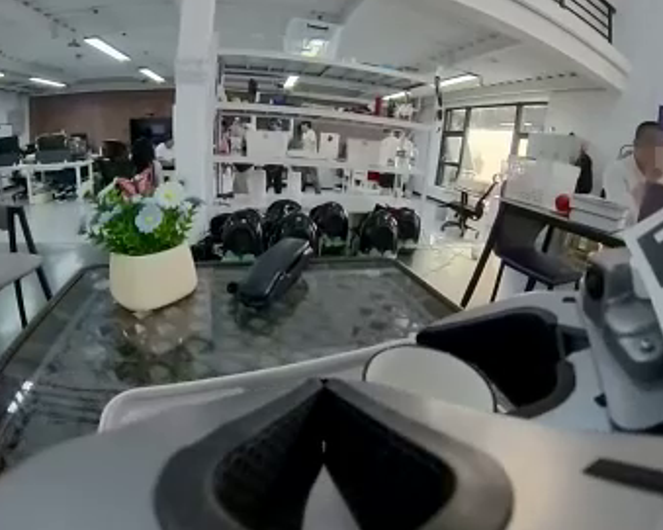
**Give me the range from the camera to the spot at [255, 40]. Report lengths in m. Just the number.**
3.716

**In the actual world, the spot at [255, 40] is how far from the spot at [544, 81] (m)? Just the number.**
4.881

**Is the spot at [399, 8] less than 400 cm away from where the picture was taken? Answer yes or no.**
yes

